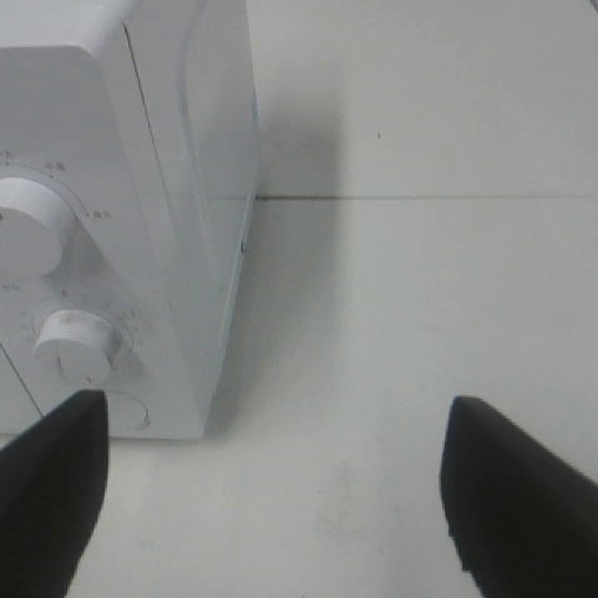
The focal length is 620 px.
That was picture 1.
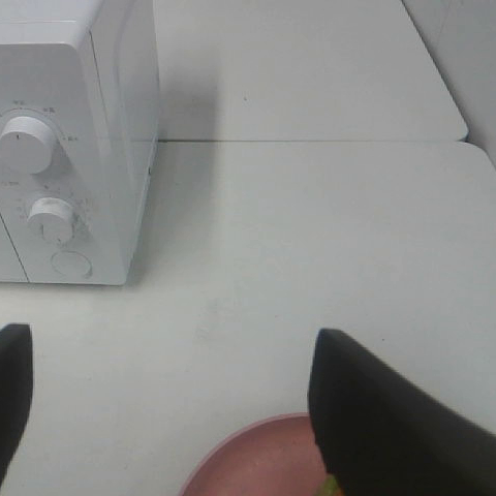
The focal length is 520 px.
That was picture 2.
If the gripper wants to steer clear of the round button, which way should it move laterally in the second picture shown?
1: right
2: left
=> 1
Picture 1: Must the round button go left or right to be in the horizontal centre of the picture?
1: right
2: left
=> 1
